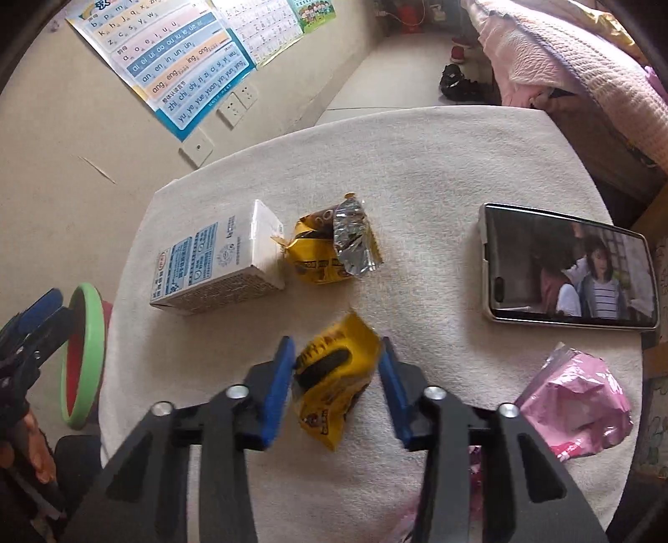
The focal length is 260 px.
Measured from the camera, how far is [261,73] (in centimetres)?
64.3

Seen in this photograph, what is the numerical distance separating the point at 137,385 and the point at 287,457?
0.607 feet

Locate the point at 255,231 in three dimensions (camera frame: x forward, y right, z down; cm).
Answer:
(14.4, -4.7, -3.0)

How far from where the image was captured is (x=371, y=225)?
0.546ft

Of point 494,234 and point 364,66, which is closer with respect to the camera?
point 494,234

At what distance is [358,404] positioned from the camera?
12.9 centimetres

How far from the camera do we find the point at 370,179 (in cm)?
18.3

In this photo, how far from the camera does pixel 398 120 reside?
0.655 feet

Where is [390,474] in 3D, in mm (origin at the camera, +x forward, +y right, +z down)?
(108, 30, 104)

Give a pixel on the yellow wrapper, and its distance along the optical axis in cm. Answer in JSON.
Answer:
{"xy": [331, 386], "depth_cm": 9.9}

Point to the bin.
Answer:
[83, 355]

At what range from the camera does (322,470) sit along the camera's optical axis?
119 millimetres

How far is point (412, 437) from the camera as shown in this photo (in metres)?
0.063

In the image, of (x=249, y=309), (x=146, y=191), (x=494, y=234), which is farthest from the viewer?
(x=146, y=191)

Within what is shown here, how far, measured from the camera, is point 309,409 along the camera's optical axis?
10.5 centimetres

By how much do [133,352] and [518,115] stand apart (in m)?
0.464

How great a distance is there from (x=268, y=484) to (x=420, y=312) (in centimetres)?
14.5

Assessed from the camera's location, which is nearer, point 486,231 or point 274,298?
point 486,231

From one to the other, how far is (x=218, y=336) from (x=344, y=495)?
14.0cm
